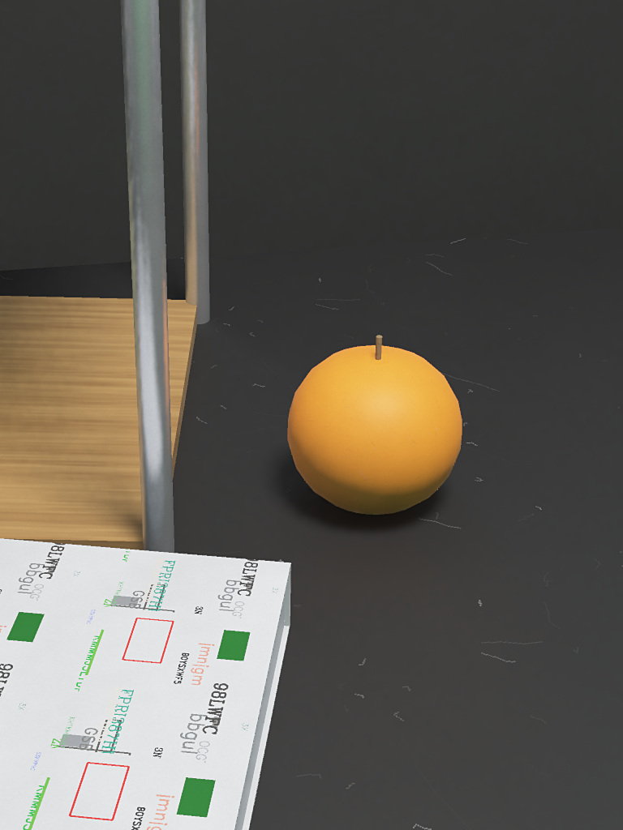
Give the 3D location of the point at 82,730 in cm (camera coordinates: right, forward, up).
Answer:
(-7.3, 49.5, -10.1)

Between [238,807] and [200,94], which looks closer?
[238,807]

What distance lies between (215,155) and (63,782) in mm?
696

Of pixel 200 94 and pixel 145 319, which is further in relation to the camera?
pixel 200 94

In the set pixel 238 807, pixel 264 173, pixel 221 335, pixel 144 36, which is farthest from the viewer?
pixel 264 173

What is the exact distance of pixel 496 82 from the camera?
3.675ft

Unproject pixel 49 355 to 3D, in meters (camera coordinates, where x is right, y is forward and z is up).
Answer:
(-0.127, 0.750, 0.029)

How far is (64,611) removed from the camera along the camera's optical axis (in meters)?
0.55

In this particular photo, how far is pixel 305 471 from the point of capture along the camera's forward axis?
0.64 m

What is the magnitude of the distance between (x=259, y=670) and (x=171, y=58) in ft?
2.09

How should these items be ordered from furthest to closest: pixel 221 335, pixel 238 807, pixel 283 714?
1. pixel 221 335
2. pixel 283 714
3. pixel 238 807

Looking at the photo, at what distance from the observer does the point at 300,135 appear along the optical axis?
1.11 meters

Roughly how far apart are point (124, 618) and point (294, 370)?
0.24 m

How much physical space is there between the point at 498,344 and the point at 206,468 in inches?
7.40

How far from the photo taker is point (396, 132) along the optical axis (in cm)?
112.4

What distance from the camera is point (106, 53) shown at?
3.446 feet

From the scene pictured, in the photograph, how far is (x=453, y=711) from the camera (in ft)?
1.81

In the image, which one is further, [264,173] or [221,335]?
[264,173]

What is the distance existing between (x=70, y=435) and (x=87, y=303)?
5.16 inches

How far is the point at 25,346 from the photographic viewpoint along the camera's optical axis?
2.485 feet

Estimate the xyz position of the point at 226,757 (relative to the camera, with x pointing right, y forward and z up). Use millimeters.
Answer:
(-27, 486, -107)

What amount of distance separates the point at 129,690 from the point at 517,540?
200mm

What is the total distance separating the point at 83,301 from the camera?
80.1 centimetres
